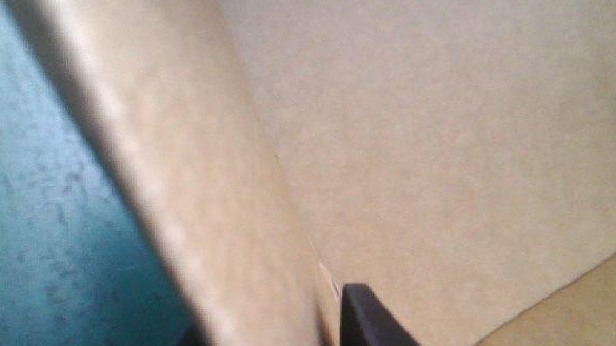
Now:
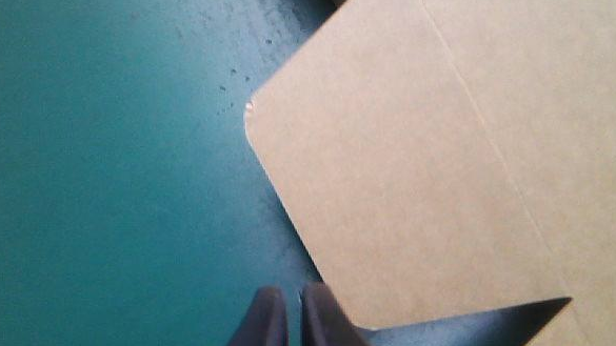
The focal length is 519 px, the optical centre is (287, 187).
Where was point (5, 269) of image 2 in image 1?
out of view
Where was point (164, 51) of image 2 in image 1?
out of view
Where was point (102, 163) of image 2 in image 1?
out of view
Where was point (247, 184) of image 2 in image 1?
out of view
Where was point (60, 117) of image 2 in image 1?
out of view
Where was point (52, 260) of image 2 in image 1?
out of view
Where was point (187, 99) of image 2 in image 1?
out of view
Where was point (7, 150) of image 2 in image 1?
out of view
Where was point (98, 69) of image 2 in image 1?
out of view
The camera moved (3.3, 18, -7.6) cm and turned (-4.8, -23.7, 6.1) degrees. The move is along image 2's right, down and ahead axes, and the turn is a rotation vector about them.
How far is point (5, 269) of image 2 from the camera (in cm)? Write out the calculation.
Same point in image 1: out of view, so can't triangulate
Depth ≈ 29.4 cm
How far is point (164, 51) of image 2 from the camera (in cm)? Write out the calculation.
Same point in image 1: out of view, so can't triangulate
Depth ≈ 31.8 cm
